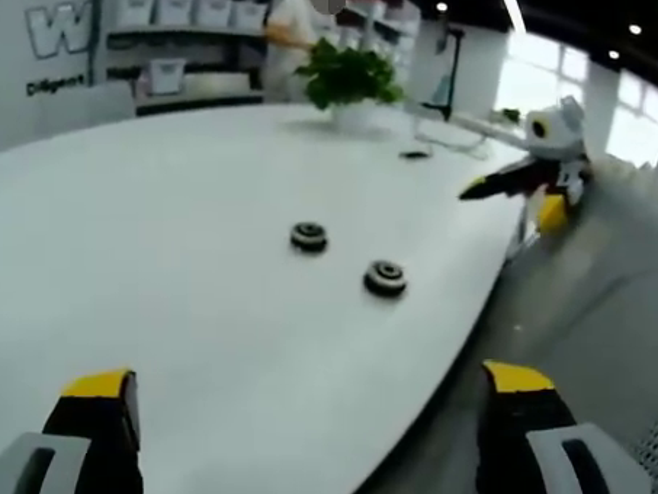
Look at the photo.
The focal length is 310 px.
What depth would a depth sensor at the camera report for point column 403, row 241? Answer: 0.401 m
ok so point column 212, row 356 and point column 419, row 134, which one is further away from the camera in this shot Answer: point column 419, row 134
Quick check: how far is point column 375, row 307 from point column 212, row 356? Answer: 0.154 m
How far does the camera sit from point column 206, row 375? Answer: 0.195 m
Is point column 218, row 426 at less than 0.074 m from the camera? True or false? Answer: false
